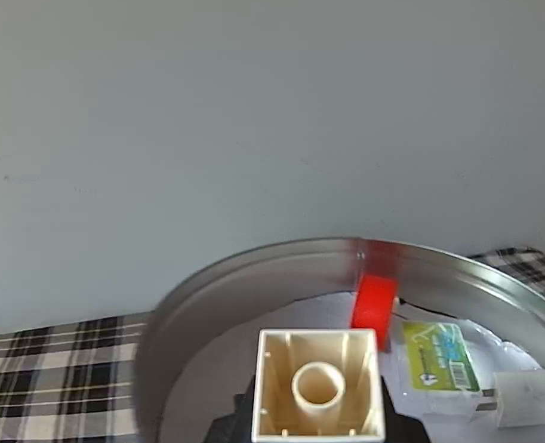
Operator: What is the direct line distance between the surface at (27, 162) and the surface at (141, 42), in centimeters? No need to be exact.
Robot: approx 13 cm
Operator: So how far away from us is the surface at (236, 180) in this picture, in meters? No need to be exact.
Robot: 0.31 m from the camera.
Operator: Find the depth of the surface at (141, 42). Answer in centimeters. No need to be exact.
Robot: Roughly 25 cm.
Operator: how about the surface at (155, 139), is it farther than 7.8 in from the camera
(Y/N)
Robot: Y.
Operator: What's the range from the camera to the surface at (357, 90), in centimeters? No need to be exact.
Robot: 31 cm from the camera.
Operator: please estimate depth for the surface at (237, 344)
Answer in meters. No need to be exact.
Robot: About 0.25 m.
